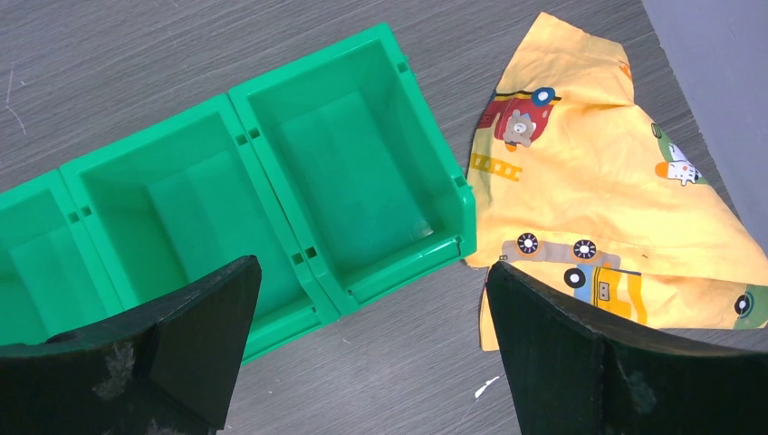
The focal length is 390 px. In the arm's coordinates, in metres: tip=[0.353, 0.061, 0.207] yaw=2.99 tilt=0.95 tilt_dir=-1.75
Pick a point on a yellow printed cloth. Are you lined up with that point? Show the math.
Yellow printed cloth: at (603, 215)
Going straight down, the gripper lands at: (368, 261)
Offset right in the image ≈ 0.190 m
Offset up in the image ≈ 0.036 m
Image right, in the arm's axes = (cos(yaw), sin(yaw)) = (cos(2.99), sin(2.99)) = (-0.989, 0.151)
Image up, in the arm's axes = (-sin(yaw), cos(yaw)) = (-0.151, -0.989)
Move = offset right × image right + offset up × image up = 0.190 × (-0.989, 0.151) + 0.036 × (-0.151, -0.989) = (-0.193, -0.007) m
Target = tip + move = (0.353, 0.061) + (-0.193, -0.007) = (0.160, 0.054) m
Length of the move = √((-0.193)² + (-0.007)²) = 0.193 m
Lined up (within 0.02 m)? 0.193 ≥ 0.02, so no
